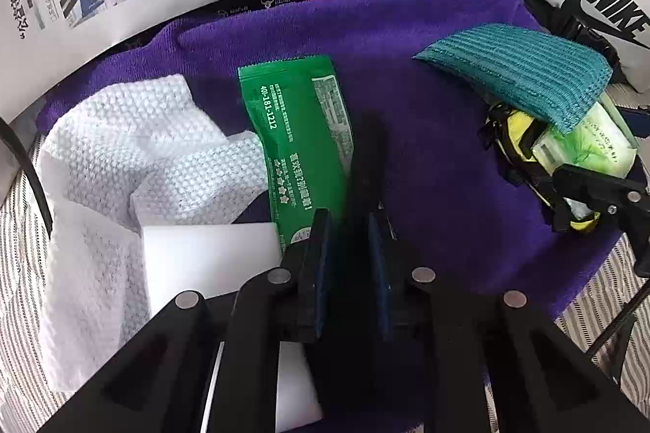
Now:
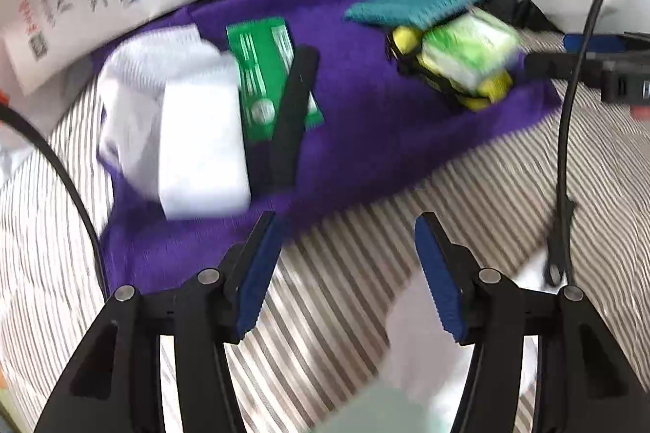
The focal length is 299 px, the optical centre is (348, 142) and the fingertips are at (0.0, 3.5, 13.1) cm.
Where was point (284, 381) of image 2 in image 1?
out of view
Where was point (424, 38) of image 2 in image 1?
[546, 133]
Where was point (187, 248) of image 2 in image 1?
out of view
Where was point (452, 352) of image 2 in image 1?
out of view
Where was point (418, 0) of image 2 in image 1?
[545, 71]
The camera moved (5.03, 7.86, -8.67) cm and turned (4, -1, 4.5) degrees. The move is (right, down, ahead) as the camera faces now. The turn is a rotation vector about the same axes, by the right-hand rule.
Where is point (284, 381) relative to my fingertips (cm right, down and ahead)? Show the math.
Match in image 1: out of view, so can't triangulate
Depth by eye ≈ 12.3 cm
Right of the camera ≈ -3.5 cm
Down from the camera ≈ 13.2 cm
Offset = (right, down, depth) − fingertips = (-3.5, 13.2, 12.3) − (0.0, 3.5, 13.1) = (-3.5, 9.7, -0.8) cm
Between the fingers? no
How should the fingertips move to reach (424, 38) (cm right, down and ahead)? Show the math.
Match in image 1: (546, 133)
Lens distortion: too large to triangulate
Depth by eye ≈ 22.1 cm
Right of the camera ≈ 6.0 cm
Down from the camera ≈ -8.2 cm
Offset = (right, down, depth) − fingertips = (6.0, -8.2, 22.1) − (0.0, 3.5, 13.1) = (6.0, -11.7, 9.0) cm
Between the fingers? no
